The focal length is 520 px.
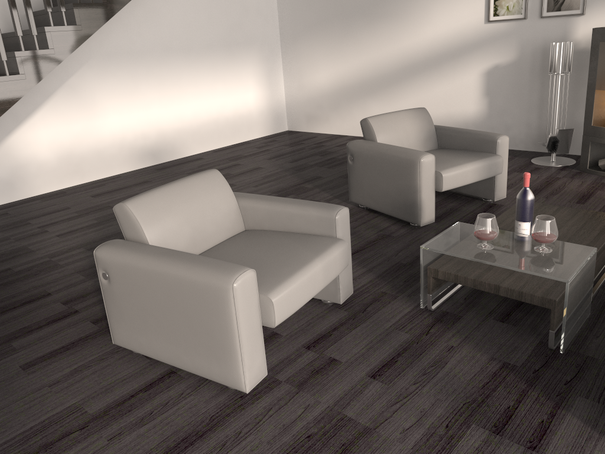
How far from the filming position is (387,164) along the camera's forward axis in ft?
12.5

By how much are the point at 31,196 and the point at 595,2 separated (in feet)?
19.1

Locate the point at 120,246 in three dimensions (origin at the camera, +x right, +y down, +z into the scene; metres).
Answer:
(-0.80, 0.18, 2.31)

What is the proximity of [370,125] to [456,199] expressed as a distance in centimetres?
94

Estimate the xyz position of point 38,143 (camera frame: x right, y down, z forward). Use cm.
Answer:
(-269, -64, 535)

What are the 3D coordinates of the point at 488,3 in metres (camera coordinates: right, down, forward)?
(1.95, -2.13, 5.50)

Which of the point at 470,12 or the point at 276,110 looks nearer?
the point at 470,12

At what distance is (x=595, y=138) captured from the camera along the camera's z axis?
456 centimetres

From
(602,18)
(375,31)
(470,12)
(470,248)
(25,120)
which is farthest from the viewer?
(375,31)

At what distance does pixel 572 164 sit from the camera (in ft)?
16.4

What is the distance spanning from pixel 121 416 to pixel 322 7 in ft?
19.9

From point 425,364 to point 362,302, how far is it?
601 mm

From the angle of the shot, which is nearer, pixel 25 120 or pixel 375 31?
pixel 25 120

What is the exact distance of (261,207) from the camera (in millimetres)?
2798

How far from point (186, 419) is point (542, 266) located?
160cm

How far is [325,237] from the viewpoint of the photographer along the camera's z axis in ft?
8.50

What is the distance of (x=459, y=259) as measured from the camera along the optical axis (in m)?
2.61

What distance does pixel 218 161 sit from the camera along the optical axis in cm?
632

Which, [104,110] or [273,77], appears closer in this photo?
[104,110]

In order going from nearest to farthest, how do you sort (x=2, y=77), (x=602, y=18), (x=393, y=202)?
(x=393, y=202) < (x=2, y=77) < (x=602, y=18)

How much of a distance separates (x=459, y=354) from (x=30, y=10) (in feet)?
13.4

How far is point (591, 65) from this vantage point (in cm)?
448

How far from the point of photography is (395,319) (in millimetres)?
2592
